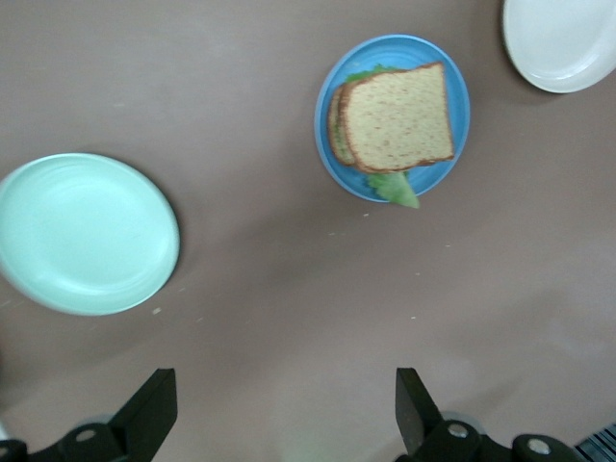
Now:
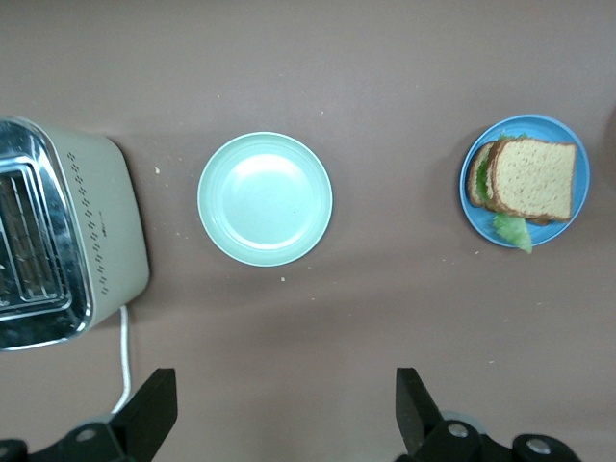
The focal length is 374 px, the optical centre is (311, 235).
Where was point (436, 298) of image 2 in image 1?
[335, 276]
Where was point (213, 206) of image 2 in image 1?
[30, 261]
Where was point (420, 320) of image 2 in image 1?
[325, 303]
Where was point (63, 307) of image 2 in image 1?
out of view
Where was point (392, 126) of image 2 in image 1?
[217, 97]
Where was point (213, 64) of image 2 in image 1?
out of view
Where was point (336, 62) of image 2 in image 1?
[111, 30]
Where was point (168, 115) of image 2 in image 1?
out of view
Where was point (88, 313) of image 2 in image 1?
out of view
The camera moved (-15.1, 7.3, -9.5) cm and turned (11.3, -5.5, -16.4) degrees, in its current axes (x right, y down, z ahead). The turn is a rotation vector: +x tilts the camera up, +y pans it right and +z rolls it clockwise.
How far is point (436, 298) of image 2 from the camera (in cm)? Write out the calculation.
In image 1: (335, 276)
Lens distortion: small
Without the rotation = (335, 276) rotated by (-11.3, 5.5, 16.4) degrees = (349, 364)
Parallax in x = 349 - 436 = -87 px
Pixels from centre = 349 - 311 = 38 px
Depth = (focal length * move right - pixels from centre * move ahead) / parallax = (374 * (-15.1) - 38 * (-9.5)) / (-87) = (-5647.4 - (-361)) / (-87) = -5286.4 / (-87) = 60.8 cm
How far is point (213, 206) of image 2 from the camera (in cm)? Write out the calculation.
In image 1: (30, 261)
Lens distortion: small
Without the rotation = (30, 261) rotated by (-11.3, 5.5, 16.4) degrees = (73, 259)
Parallax in x = 73 - 213 = -140 px
Pixels from centre = 73 - 311 = -238 px
Depth = (focal length * move right - pixels from centre * move ahead) / parallax = (374 * (-15.1) - (-238) * (-9.5)) / (-140) = (-5647.4 - 2261) / (-140) = -7908.4 / (-140) = 56.5 cm
